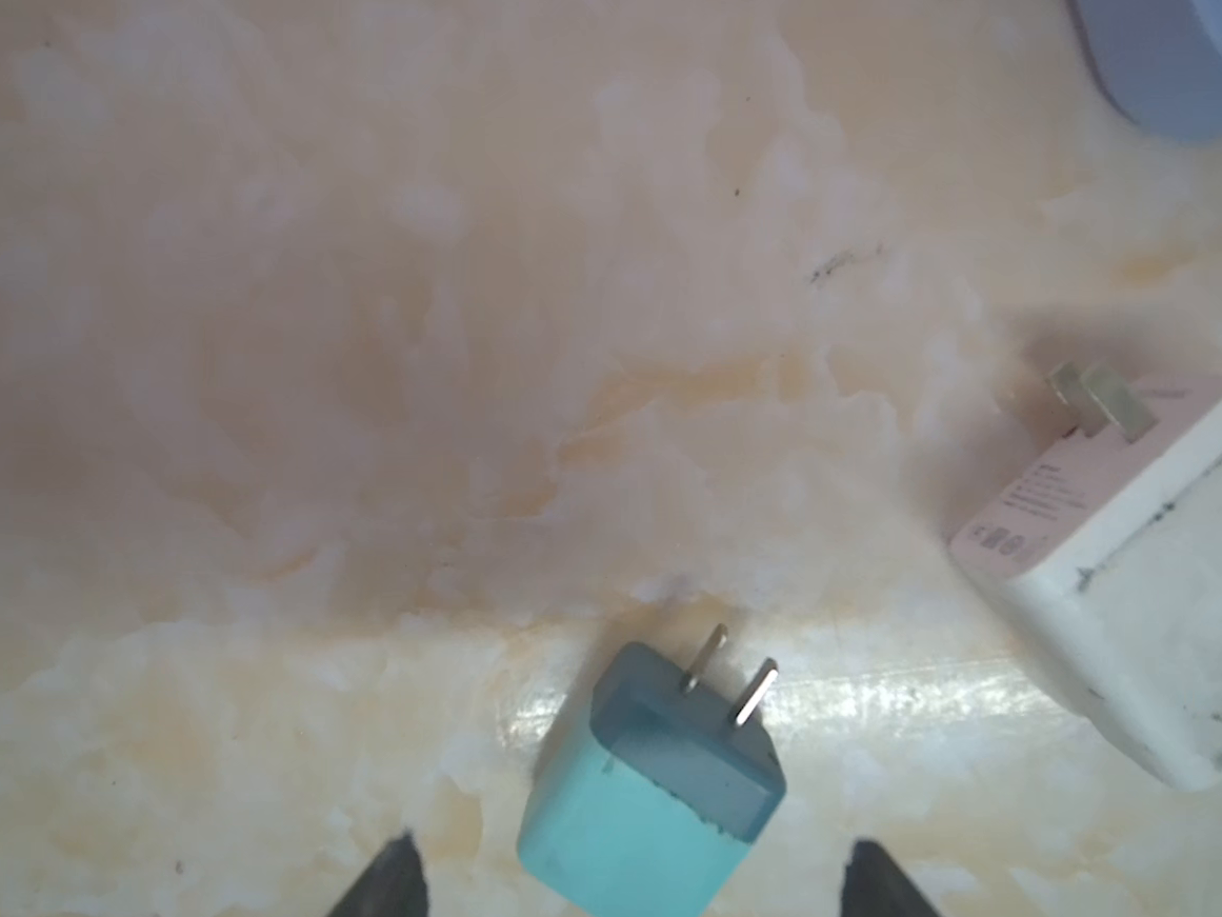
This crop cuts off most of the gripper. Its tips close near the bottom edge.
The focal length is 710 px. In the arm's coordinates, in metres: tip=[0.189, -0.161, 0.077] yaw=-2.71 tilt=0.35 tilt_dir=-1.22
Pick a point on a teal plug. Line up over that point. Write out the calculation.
Teal plug: pixel (664, 784)
Going straight down, the gripper lands at: (625, 728)
Offset right in the image ≈ 0.007 m
Offset up in the image ≈ -0.010 m
Image right, in the arm's axes = (cos(yaw), sin(yaw)) = (cos(-2.71), sin(-2.71)) = (-0.908, -0.418)
Image up, in the arm's axes = (-sin(yaw), cos(yaw)) = (0.418, -0.908)
Move = offset right × image right + offset up × image up = 0.007 × (-0.908, -0.418) + (-0.010) × (0.418, -0.908) = (-0.011, 0.006) m
Target = tip + move = (0.189, -0.161) + (-0.011, 0.006) = (0.178, -0.155) m
Length of the move = √((-0.011)² + 0.006²) = 0.013 m
Lined up before moving (within 0.02 m)? 0.013 < 0.02, so yes
